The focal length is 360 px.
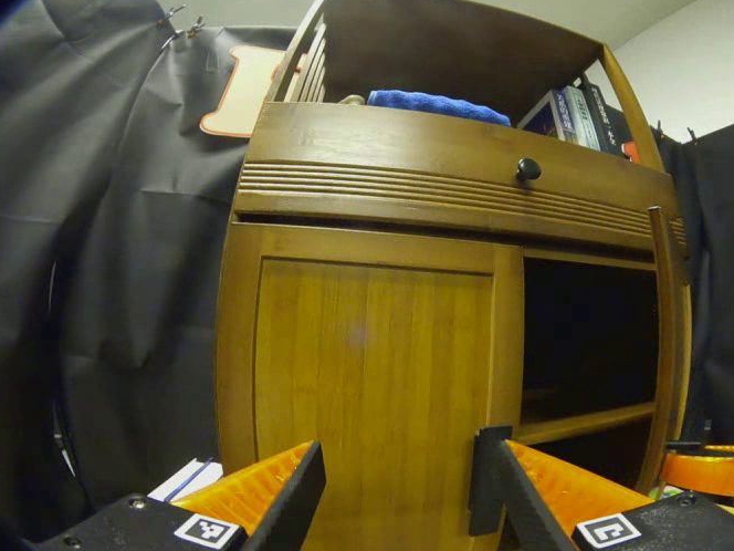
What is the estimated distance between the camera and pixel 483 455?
0.781ft

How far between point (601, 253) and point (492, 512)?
315 mm

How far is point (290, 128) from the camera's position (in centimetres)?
31.1

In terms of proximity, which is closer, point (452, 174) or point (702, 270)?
point (452, 174)

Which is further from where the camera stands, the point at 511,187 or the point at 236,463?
the point at 511,187

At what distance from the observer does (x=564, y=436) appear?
27.6 centimetres

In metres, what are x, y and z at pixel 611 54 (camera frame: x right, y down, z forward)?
(0.455, -0.503, 0.433)

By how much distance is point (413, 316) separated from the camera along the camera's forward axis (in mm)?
285

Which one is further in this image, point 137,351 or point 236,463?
point 137,351

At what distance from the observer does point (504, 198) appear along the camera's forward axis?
309 mm

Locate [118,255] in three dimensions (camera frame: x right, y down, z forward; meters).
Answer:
(-0.446, -0.044, 0.518)

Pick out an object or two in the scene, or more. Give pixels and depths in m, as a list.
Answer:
- shoe cabinet (457, 189): 0.307 m

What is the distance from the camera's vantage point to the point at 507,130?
0.333m

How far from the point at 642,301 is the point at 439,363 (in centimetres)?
35.4

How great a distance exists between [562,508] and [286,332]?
23.5 cm

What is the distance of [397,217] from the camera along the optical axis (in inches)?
11.60

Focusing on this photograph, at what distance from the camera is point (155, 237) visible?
1.878 feet

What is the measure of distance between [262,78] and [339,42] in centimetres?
20.7
